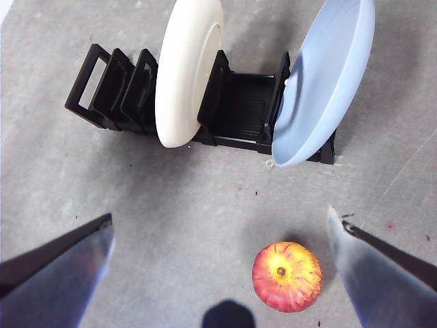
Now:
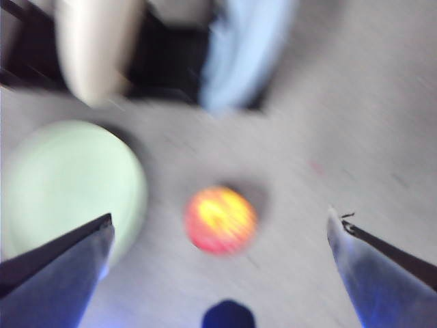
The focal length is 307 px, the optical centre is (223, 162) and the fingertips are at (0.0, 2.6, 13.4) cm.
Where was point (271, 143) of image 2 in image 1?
[341, 197]
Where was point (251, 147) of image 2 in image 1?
[320, 200]
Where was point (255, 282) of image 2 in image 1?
out of view
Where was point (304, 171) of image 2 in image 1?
[376, 230]
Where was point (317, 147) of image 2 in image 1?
[391, 205]
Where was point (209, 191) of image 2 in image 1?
[275, 242]
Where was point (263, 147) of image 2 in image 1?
[333, 201]
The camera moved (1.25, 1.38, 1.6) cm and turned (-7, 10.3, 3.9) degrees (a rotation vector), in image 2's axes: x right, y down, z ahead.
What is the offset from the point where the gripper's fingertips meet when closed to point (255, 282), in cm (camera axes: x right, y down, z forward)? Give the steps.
In image 1: out of view, so can't triangulate
Depth by eye: about 34.9 cm
Right of the camera = (x - centre x) * depth / focal length = (255 - 223) * 34.9 / 307 = 3.6 cm
Down from the camera = (y - centre y) * depth / focal length = (282 - 162) * 34.9 / 307 = 13.6 cm
Offset = (right, down, depth) - fingertips = (3.6, 13.6, 34.9) - (0.0, 2.6, 13.4) = (3.6, 11.0, 21.5) cm
Is that point where the fingertips would close? no
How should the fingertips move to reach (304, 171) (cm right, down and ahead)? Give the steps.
In image 1: (376, 230)
Lens distortion: small
With the camera's turn undone = (376, 230) rotated by (7, -10.3, -3.9) degrees = (313, 180)
Shift in x = 313 - 304 = 9 px, too small to triangulate
Depth by eye: about 36.2 cm
Right of the camera: about 9.4 cm
Down from the camera: about 1.0 cm
Offset = (right, down, depth) - fingertips = (9.4, 1.0, 36.2) - (0.0, 2.6, 13.4) = (9.4, -1.6, 22.8) cm
Is that point where the fingertips would close? no
